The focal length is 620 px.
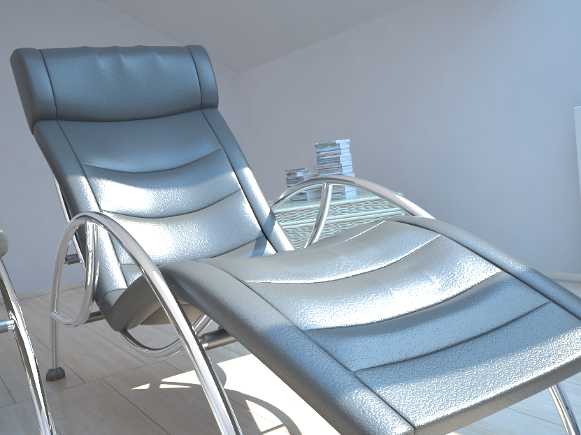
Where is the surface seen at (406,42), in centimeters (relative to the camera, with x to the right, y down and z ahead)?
(66, -100, 359)

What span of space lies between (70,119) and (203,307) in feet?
4.31

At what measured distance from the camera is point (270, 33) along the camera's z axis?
171 inches

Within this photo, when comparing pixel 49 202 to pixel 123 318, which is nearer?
pixel 123 318

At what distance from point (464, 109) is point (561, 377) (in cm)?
245

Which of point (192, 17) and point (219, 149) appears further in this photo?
point (192, 17)

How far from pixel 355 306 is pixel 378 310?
5cm

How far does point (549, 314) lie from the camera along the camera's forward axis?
118 cm

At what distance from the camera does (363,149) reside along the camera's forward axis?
13.3 ft

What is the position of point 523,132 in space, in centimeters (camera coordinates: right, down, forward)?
(112, -41, 305)

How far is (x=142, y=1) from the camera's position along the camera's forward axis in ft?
14.5

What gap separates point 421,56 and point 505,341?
2.68m

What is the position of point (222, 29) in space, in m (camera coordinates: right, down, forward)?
(-0.49, -1.36, 4.49)

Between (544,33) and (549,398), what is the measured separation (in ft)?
5.98

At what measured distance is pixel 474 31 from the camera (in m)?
3.19

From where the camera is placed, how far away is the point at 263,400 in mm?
1933

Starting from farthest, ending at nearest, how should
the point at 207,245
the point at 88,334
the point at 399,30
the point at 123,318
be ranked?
the point at 399,30
the point at 88,334
the point at 207,245
the point at 123,318

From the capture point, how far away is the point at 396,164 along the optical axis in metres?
3.82

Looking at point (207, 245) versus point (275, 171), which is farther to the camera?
point (275, 171)

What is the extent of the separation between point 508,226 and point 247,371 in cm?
168

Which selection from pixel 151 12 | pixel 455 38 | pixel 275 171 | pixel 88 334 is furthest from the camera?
pixel 275 171

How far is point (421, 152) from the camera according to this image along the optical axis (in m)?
3.62

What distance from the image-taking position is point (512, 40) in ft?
9.91
